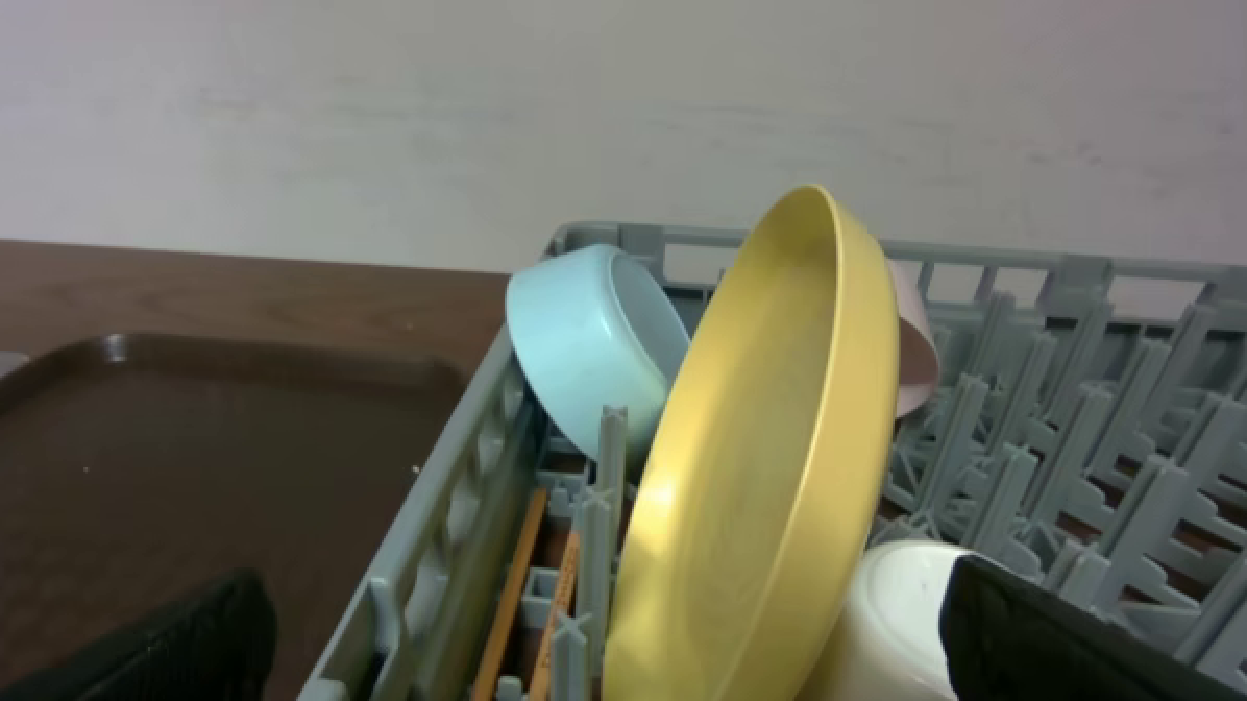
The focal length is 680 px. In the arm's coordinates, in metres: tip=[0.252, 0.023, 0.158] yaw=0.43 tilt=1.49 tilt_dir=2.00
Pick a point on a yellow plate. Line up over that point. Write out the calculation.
Yellow plate: pixel (745, 480)
Where the gripper would land: below the image
Error right in the image ≈ 0.055 m
Error up in the image ≈ 0.134 m
Image right, in the arm's axes = (cos(yaw), sin(yaw)) = (cos(0.43), sin(0.43)) = (0.909, 0.417)
Image up, in the arm's axes = (-sin(yaw), cos(yaw)) = (-0.417, 0.909)
Move = error right × image right + error up × image up = 0.055 × (0.909, 0.417) + 0.134 × (-0.417, 0.909) = (-0.006, 0.145) m
Goal = tip + move = (0.252, 0.023) + (-0.006, 0.145) = (0.246, 0.168) m
Distance to move = √((-0.006)² + 0.145²) = 0.145 m
Lined up before the move (within 0.02 m)? 0.145 ≥ 0.02, so no
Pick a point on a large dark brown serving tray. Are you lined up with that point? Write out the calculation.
Large dark brown serving tray: pixel (142, 460)
Where the gripper would land: below the image
Error right in the image ≈ -0.256 m
Error up in the image ≈ 0.240 m
Image right, in the arm's axes = (cos(yaw), sin(yaw)) = (cos(0.43), sin(0.43)) = (0.909, 0.417)
Image up, in the arm's axes = (-sin(yaw), cos(yaw)) = (-0.417, 0.909)
Move = error right × image right + error up × image up = -0.256 × (0.909, 0.417) + 0.240 × (-0.417, 0.909) = (-0.333, 0.111) m
Goal = tip + move = (0.252, 0.023) + (-0.333, 0.111) = (-0.081, 0.134) m
Distance to move = √((-0.333)² + 0.111²) = 0.351 m
Lined up (within 0.02 m)? 0.351 ≥ 0.02, so no
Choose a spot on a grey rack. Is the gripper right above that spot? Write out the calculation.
Grey rack: pixel (1102, 480)
Where the gripper would land: below the image
Error right in the image ≈ 0.280 m
Error up in the image ≈ 0.231 m
Image right, in the arm's axes = (cos(yaw), sin(yaw)) = (cos(0.43), sin(0.43)) = (0.909, 0.417)
Image up, in the arm's axes = (-sin(yaw), cos(yaw)) = (-0.417, 0.909)
Move = error right × image right + error up × image up = 0.280 × (0.909, 0.417) + 0.231 × (-0.417, 0.909) = (0.158, 0.327) m
Goal = tip + move = (0.252, 0.023) + (0.158, 0.327) = (0.410, 0.350) m
Distance to move = √(0.158² + 0.327²) = 0.363 m
Lined up (within 0.02 m)? 0.363 ≥ 0.02, so no
